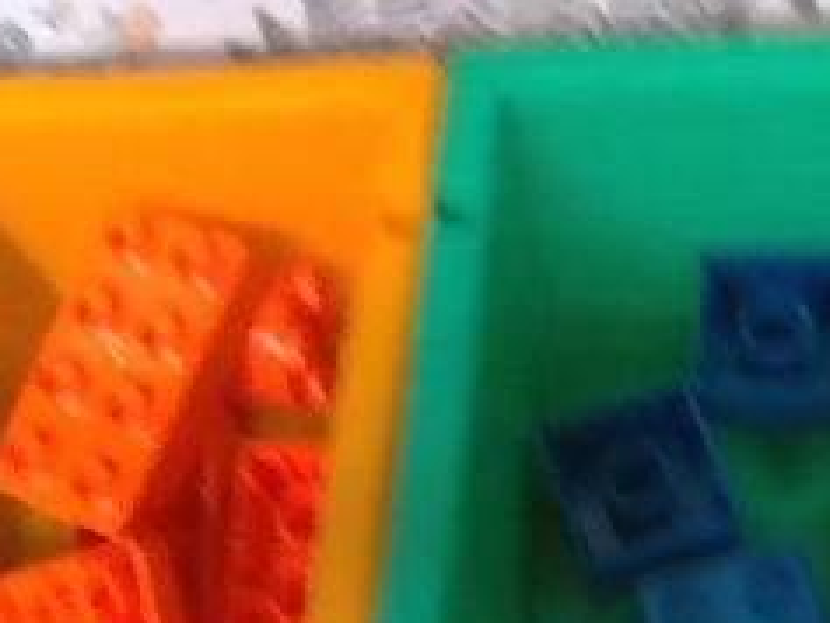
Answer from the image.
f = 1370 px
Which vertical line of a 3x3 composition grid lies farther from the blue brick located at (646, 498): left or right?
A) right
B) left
B
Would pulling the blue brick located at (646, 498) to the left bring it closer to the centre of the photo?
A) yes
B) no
A
